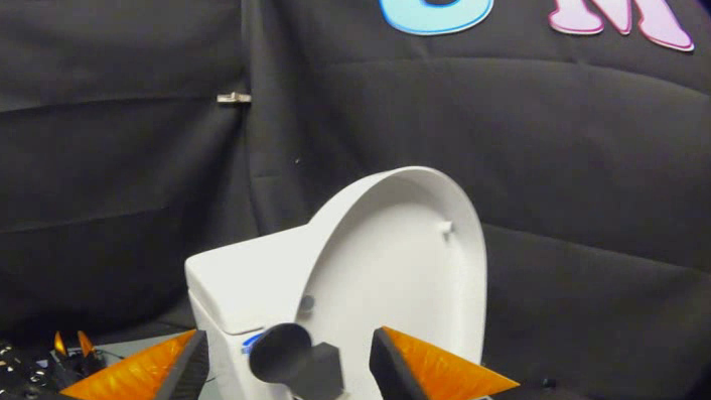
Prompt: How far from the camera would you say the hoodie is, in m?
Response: I can't see the hoodie here.

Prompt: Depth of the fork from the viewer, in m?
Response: I'd need a view that shows the fork, and this one doesn't.

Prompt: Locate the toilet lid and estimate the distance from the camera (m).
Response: x=403, y=254, 0.354m

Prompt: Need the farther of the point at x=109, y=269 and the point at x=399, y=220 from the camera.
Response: The point at x=109, y=269.

